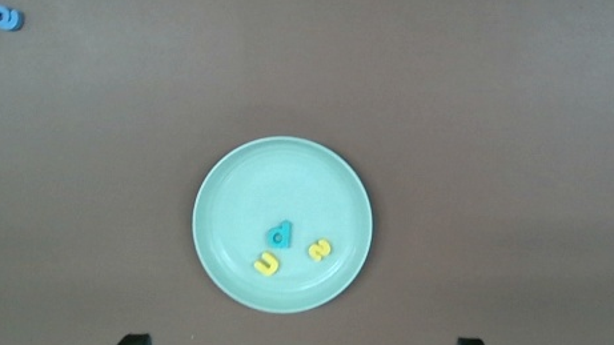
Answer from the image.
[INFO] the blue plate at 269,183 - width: 19.8 cm
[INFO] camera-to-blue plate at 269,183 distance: 58.3 cm
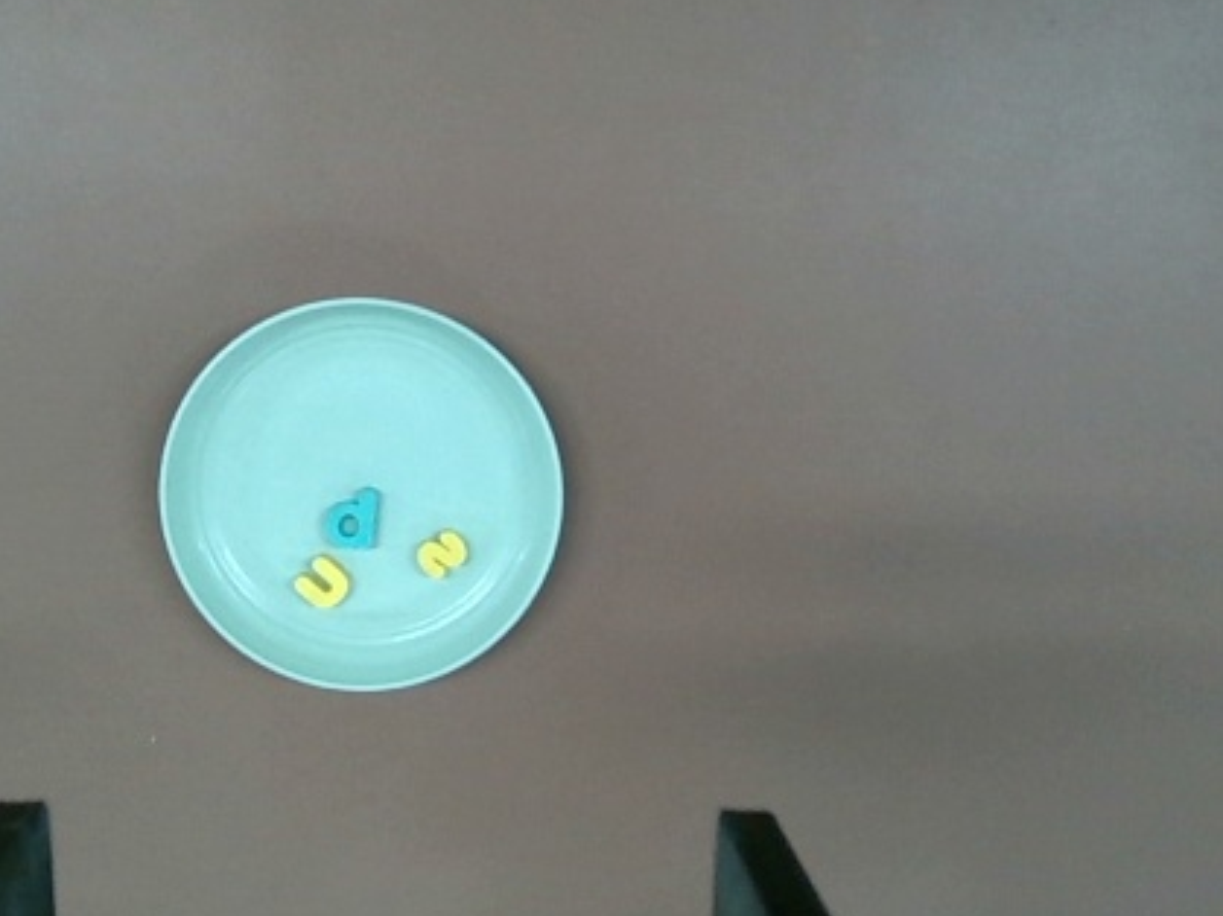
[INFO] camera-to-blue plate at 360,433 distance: 57.0 cm
